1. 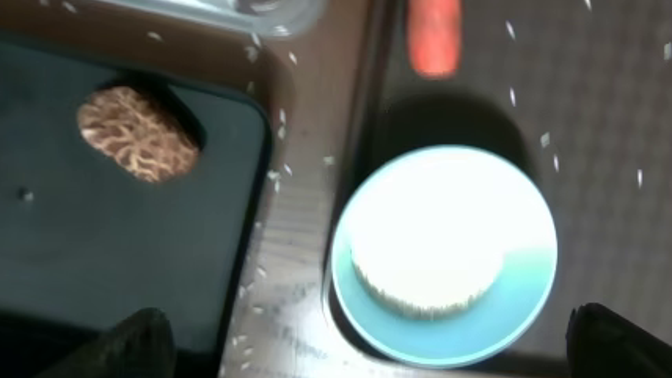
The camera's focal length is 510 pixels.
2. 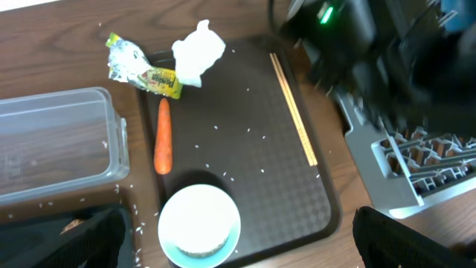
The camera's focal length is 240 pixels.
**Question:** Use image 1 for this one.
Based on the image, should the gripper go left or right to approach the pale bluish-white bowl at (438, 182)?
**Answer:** right

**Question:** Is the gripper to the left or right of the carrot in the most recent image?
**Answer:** right

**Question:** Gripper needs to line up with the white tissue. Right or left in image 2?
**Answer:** left

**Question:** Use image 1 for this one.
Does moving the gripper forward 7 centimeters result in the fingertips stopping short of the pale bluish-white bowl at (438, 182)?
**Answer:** yes

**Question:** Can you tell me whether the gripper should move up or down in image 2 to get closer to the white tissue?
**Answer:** up

